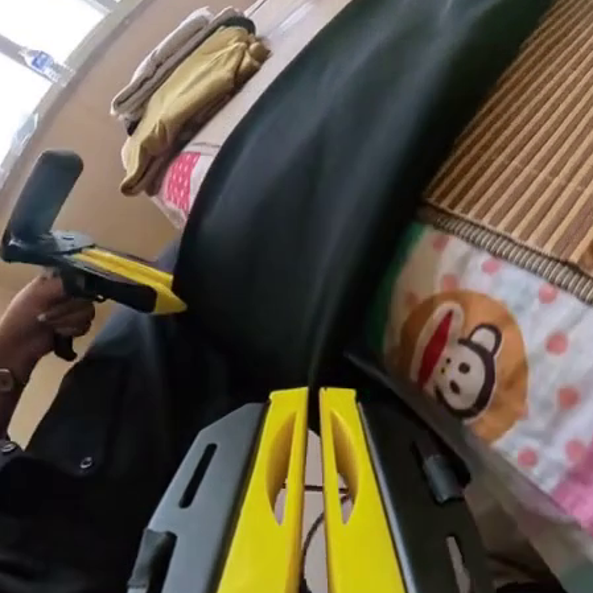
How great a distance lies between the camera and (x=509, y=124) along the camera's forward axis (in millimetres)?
181

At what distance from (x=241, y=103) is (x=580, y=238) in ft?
1.453

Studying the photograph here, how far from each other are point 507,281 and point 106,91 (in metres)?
1.611

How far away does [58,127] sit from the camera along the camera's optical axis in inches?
49.34

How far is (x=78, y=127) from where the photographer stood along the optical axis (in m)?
1.285

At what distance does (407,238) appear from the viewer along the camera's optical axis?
18.7 centimetres

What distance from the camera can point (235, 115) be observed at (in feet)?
1.491

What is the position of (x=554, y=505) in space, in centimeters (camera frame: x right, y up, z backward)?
(10.7, -7.8, -11.2)

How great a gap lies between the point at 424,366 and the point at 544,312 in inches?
2.46

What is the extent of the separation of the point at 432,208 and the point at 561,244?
0.068 metres

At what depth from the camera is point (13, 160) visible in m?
1.225

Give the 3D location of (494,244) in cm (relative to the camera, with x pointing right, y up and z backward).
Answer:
(8.6, 2.7, -15.3)

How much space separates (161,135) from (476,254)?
0.521m

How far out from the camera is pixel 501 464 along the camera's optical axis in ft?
0.443

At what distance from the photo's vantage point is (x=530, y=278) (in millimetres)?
138

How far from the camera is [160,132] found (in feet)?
1.743

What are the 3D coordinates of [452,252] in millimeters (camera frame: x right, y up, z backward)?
(72, 23, -168)
